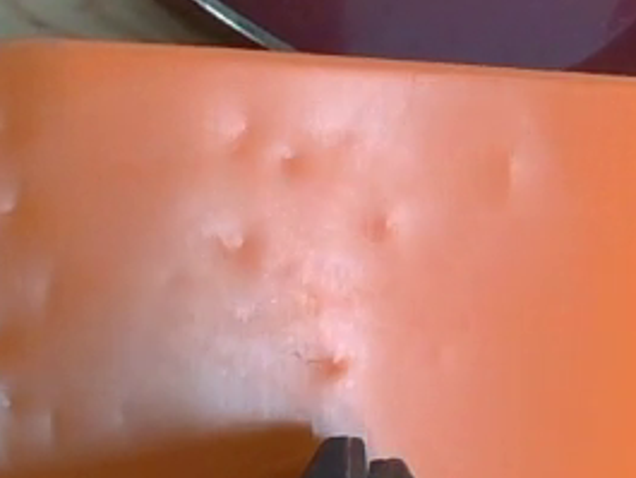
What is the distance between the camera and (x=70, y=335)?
0.429 feet

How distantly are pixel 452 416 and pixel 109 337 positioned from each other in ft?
0.18

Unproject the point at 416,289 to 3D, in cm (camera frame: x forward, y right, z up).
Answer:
(15.3, 1.5, -0.8)

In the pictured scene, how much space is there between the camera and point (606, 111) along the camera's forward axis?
0.17 m

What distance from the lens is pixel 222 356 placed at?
0.14 meters

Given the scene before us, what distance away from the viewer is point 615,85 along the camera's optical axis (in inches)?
6.65

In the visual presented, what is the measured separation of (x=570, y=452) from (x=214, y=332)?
0.07m

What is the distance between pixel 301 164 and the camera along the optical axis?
0.476ft

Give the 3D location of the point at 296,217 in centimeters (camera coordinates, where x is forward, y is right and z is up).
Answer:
(14.5, -0.3, 0.3)

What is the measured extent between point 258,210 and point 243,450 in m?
0.03

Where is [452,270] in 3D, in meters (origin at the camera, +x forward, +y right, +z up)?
(0.155, 0.020, -0.005)

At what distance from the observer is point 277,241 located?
143mm

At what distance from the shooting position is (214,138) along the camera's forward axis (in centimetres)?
14.0

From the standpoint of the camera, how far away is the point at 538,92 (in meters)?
0.16

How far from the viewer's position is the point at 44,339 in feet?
0.42

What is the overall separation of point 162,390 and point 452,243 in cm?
4.9

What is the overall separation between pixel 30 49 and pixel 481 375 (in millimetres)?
79
